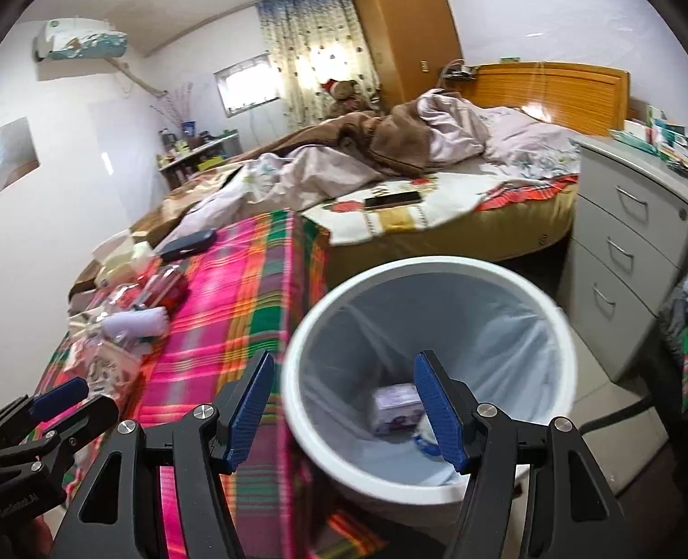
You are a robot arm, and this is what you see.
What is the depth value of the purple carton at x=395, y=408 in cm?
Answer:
27.3 centimeters
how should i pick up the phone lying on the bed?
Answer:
grip it gently by its side edges and avoid pressing on the screen.
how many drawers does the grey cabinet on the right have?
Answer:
three drawers
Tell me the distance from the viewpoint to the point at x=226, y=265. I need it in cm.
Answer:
41.0 centimeters
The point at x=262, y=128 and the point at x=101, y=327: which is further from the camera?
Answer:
the point at x=262, y=128
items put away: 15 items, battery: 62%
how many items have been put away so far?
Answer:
15 items
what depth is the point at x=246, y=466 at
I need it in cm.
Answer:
15.9 centimeters
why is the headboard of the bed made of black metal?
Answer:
it isn't black metal, the headboard is brown and looks like wood.
